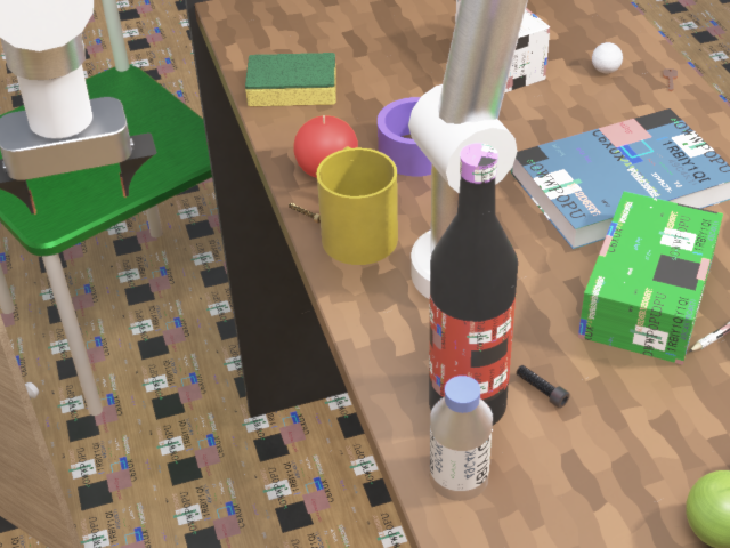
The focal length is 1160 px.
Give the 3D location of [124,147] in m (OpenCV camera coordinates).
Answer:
(-0.193, -0.102, 0.941)

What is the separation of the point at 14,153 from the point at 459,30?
1.317ft

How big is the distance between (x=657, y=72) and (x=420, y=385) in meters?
0.63

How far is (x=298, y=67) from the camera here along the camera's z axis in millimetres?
1499

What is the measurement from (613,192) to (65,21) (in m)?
0.69

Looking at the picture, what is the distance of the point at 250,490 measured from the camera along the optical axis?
2197 millimetres

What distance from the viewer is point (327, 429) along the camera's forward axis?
2297 millimetres

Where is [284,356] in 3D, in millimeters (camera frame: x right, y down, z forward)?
(-155, 159, 2237)

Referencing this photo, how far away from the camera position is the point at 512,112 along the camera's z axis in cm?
147.1

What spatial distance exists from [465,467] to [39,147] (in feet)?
1.46

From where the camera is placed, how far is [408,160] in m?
1.37

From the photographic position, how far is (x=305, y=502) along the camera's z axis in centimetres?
217.2

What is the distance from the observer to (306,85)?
147.2 cm

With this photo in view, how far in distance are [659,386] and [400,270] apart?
0.31 metres

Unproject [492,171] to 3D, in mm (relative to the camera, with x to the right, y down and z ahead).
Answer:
(101, -81, 918)

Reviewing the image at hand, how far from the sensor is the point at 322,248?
1295 mm

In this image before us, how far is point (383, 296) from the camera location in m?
1.24
